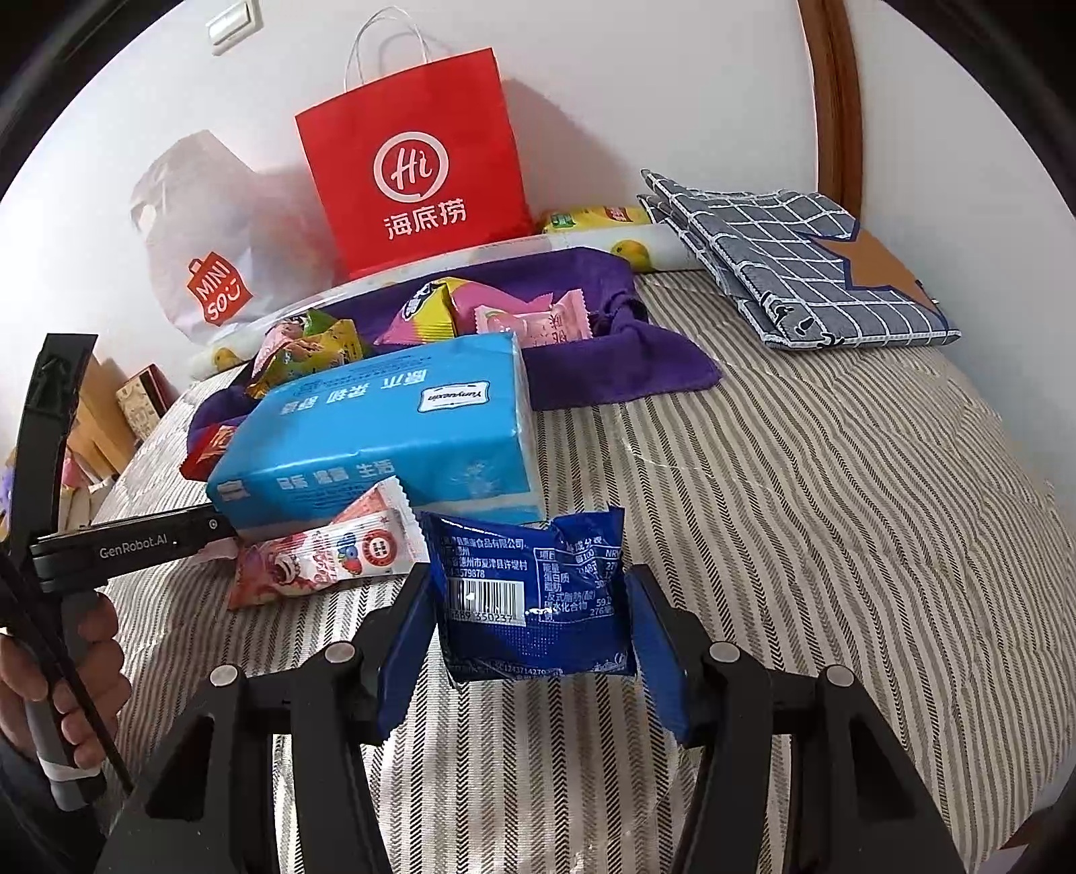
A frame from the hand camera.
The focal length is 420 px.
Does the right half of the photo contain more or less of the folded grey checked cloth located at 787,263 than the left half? more
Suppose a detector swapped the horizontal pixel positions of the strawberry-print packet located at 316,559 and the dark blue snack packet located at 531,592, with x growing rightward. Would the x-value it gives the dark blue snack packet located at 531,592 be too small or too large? too small
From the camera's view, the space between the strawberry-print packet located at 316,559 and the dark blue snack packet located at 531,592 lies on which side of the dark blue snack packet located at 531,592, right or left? left
